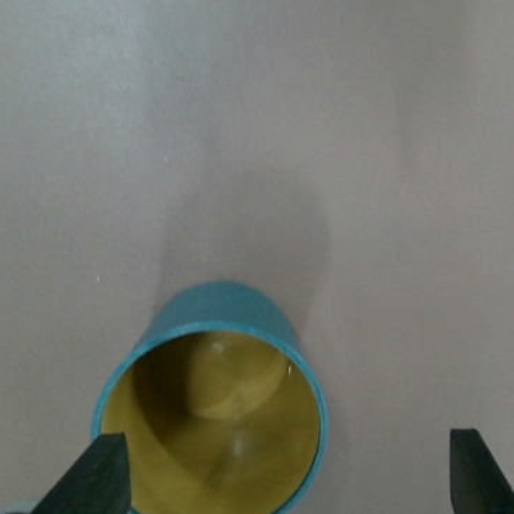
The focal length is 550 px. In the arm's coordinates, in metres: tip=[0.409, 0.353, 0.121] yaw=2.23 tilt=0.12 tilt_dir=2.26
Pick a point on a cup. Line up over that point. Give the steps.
Cup: pixel (214, 400)
Going straight down, the gripper lands at: (273, 331)
Error right in the image ≈ -0.031 m
Error up in the image ≈ -0.034 m
Image right, in the arm's axes = (cos(yaw), sin(yaw)) = (cos(2.23), sin(2.23)) = (-0.612, 0.790)
Image up, in the arm's axes = (-sin(yaw), cos(yaw)) = (-0.790, -0.612)
Move = error right · image right + error up · image up = -0.031 · (-0.612, 0.790) + (-0.034) · (-0.790, -0.612) = (0.046, -0.004) m
Goal = tip + move = (0.409, 0.353) + (0.046, -0.004) = (0.455, 0.349) m
Length of the move = √(0.046² + (-0.004)²) = 0.046 m
Lined up before moving (within 0.02 m)? 0.046 ≥ 0.02, so no
